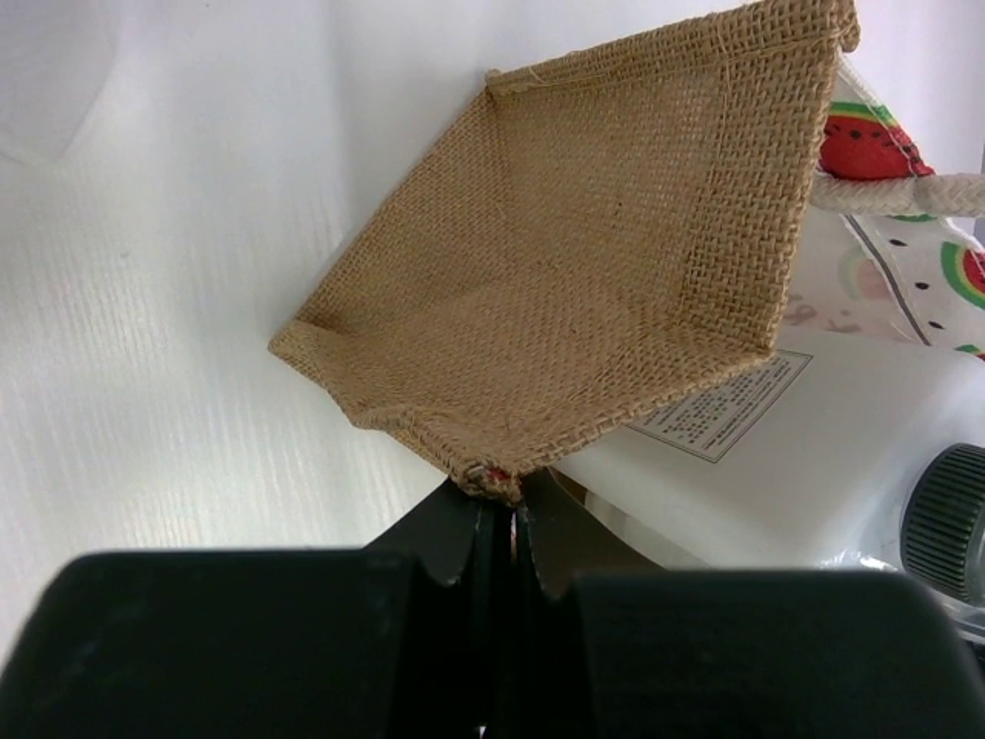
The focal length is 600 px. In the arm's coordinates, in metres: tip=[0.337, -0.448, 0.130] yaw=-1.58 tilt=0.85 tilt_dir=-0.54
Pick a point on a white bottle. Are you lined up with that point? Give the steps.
White bottle: pixel (791, 465)
Going straight down, the gripper lands at: (375, 381)
Error right in the picture ≈ 0.064 m
Error up in the picture ≈ -0.005 m
Picture right, in the arm's axes = (cos(yaw), sin(yaw)) = (cos(-1.58), sin(-1.58)) = (-0.009, -1.000)
Picture up, in the arm's axes = (-sin(yaw), cos(yaw)) = (1.000, -0.009)
Move = error right · picture right + error up · picture up = 0.064 · (-0.009, -1.000) + (-0.005) · (1.000, -0.009) = (-0.006, -0.064) m
Target = tip + move = (0.337, -0.448) + (-0.006, -0.064) = (0.331, -0.512) m
Length of the move = √((-0.006)² + (-0.064)²) = 0.064 m
Lined up (within 0.02 m)? 0.064 ≥ 0.02, so no
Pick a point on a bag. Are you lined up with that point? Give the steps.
Bag: pixel (576, 265)
Going straight down, the gripper lands at: (375, 381)
Error right in the picture ≈ 0.029 m
Error up in the picture ≈ 0.044 m
Picture right, in the arm's axes = (cos(yaw), sin(yaw)) = (cos(-1.58), sin(-1.58)) = (-0.009, -1.000)
Picture up, in the arm's axes = (-sin(yaw), cos(yaw)) = (1.000, -0.009)
Move = error right · picture right + error up · picture up = 0.029 · (-0.009, -1.000) + 0.044 · (1.000, -0.009) = (0.044, -0.029) m
Target = tip + move = (0.337, -0.448) + (0.044, -0.029) = (0.381, -0.477) m
Length of the move = √(0.044² + (-0.029)²) = 0.053 m
Lined up (within 0.02 m)? 0.053 ≥ 0.02, so no
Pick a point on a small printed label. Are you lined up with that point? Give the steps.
Small printed label: pixel (702, 424)
Going straight down, the gripper lands at: (375, 381)
Error right in the picture ≈ 0.062 m
Error up in the picture ≈ 0.000 m
Picture right, in the arm's axes = (cos(yaw), sin(yaw)) = (cos(-1.58), sin(-1.58)) = (-0.009, -1.000)
Picture up, in the arm's axes = (-sin(yaw), cos(yaw)) = (1.000, -0.009)
Move = error right · picture right + error up · picture up = 0.062 · (-0.009, -1.000) + 0.000 · (1.000, -0.009) = (-0.001, -0.062) m
Target = tip + move = (0.337, -0.448) + (-0.001, -0.062) = (0.336, -0.510) m
Length of the move = √((-0.001)² + (-0.062)²) = 0.062 m
Lined up (within 0.02 m)? 0.062 ≥ 0.02, so no
